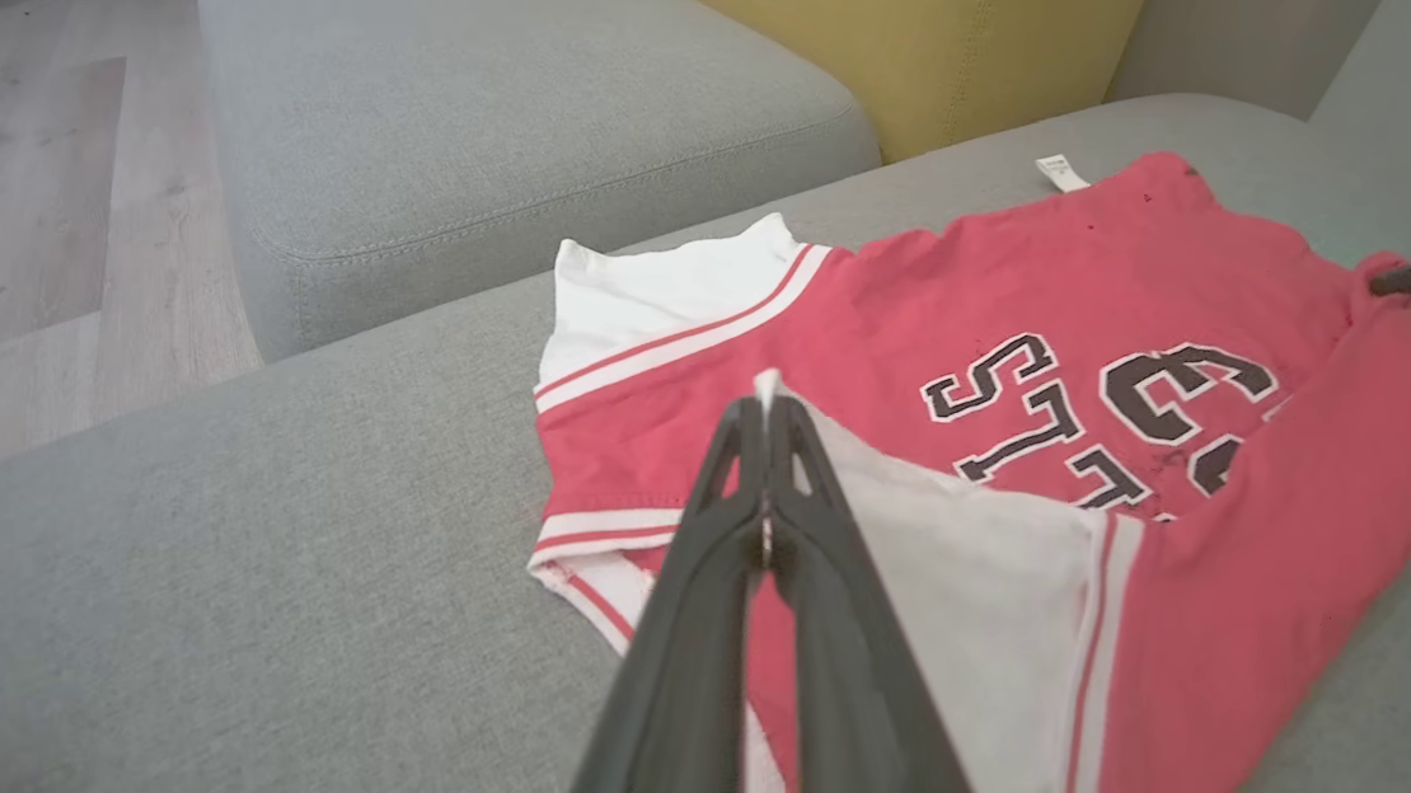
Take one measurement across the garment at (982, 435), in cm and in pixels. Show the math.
True size ~ 36.2 cm
Edges: (556, 265), (1376, 593)
Apparent size = sqrt((1376 - 556)**2 + (593 - 265)**2) = 883 px
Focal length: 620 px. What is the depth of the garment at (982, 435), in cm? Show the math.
Distance = focal length * true size / apparent size = 620 * 36.2 / 883 = 25.4 cm
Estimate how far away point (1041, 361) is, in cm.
27.0
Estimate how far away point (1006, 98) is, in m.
0.634
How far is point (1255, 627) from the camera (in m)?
0.186
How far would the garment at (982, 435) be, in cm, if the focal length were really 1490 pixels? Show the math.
Distance = focal length * true size / apparent size = 1490 * 36.2 / 883 = 61.1 cm
